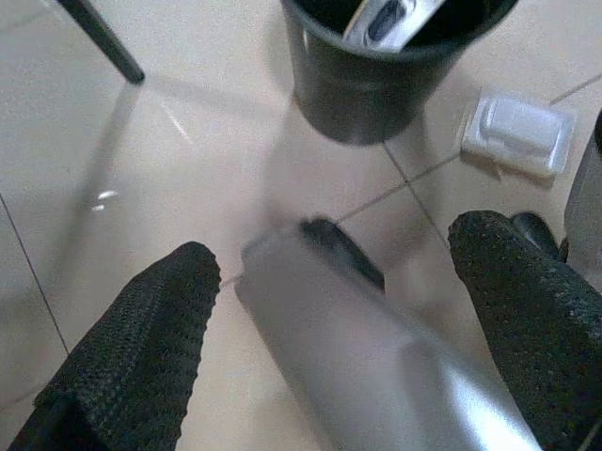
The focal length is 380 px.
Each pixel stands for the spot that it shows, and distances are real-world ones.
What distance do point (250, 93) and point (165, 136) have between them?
15.7cm

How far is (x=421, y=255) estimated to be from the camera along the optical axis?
0.585 m

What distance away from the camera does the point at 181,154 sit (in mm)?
618

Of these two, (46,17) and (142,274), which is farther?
(46,17)

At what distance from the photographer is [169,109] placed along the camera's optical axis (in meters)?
0.629

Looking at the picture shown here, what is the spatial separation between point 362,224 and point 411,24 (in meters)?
0.280

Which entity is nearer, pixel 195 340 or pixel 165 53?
pixel 195 340

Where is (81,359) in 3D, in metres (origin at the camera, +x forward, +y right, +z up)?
(0.060, -0.036, -0.022)

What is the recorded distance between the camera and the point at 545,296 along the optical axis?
6.7 centimetres

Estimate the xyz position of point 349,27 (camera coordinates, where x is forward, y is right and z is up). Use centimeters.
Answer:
(43.5, 5.1, 22.4)

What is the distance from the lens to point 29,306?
1.922 ft

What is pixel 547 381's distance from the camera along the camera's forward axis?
0.215 ft

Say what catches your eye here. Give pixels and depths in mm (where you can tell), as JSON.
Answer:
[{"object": "rubbish bin", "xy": [376, 75]}, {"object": "silver leg", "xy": [376, 365], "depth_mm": 127}]

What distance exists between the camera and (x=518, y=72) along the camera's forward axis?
2.035ft

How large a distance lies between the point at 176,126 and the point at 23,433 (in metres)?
0.624

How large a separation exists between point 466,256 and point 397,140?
1.806ft

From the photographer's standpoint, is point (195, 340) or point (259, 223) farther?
point (259, 223)

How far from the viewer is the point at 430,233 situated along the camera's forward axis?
23.19 inches
